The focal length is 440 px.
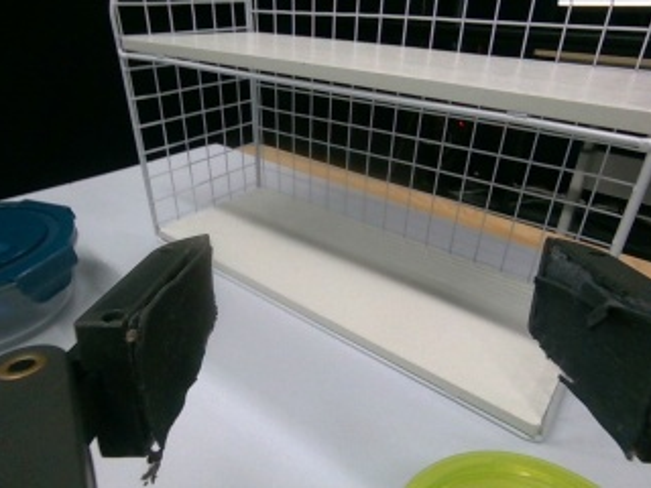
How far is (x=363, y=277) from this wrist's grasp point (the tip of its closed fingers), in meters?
0.287

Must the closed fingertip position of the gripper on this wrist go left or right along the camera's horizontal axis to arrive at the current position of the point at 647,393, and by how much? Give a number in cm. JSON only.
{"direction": "right", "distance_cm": 3.6}

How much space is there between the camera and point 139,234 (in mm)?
484

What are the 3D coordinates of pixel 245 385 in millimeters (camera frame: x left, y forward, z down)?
(55, 304, 97)

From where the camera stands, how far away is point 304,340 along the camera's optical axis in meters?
0.345

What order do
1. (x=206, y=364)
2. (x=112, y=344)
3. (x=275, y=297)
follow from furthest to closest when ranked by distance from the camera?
(x=275, y=297)
(x=206, y=364)
(x=112, y=344)

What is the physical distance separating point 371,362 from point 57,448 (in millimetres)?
288

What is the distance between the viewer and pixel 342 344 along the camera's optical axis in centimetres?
34.1

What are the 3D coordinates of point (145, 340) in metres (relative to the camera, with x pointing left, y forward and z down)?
(0.028, 0.070, 0.015)

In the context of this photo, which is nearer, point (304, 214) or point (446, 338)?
point (446, 338)

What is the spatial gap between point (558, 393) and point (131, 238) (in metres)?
0.420

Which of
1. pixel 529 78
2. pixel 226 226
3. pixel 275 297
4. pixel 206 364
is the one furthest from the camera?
pixel 226 226

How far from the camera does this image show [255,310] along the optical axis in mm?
375

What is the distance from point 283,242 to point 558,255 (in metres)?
0.374

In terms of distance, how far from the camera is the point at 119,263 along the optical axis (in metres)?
0.434

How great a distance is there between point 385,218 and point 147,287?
45.0cm

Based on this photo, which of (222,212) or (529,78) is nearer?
(529,78)

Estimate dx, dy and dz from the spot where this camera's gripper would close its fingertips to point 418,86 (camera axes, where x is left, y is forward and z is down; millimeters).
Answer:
(-39, 120, -89)

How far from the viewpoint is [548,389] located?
0.287 meters

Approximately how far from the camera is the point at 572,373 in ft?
0.266

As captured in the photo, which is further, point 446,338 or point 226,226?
point 226,226

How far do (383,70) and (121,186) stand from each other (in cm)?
46.8

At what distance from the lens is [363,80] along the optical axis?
24.8 cm

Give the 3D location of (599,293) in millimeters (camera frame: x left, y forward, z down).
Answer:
(-45, 72, 8)

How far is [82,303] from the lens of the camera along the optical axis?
0.376 meters

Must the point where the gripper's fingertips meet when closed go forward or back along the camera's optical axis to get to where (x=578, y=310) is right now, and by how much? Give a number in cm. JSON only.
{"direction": "back", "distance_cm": 3.4}

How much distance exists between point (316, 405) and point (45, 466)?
25.7 centimetres
